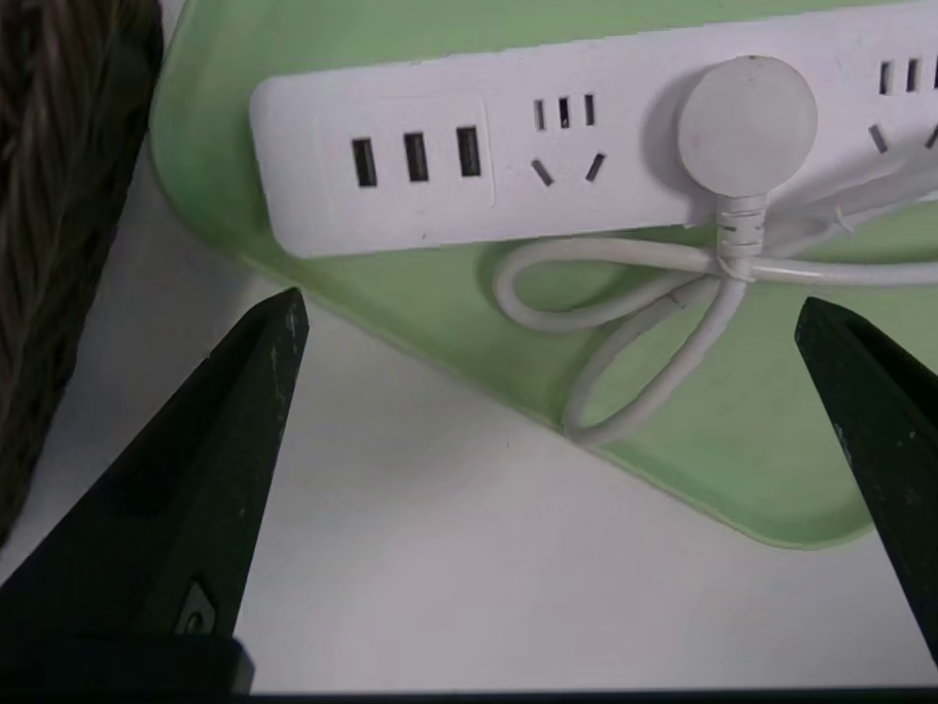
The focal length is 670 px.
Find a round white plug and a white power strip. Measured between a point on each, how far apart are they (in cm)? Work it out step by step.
Round white plug: at (746, 139), depth: about 15.2 cm
White power strip: at (485, 146), depth: about 17.1 cm
Offset in the image plane: about 6.0 cm
Depth offset = 17.1 - 15.2 = 1.9 cm
Distance = sqrt(offset in the image plane^2 + depth offset^2) = sqrt(6.0^2 + 1.9^2) = 6.3 cm
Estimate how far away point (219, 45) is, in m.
0.197
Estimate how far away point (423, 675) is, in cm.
27.6
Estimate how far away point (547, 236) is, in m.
0.179
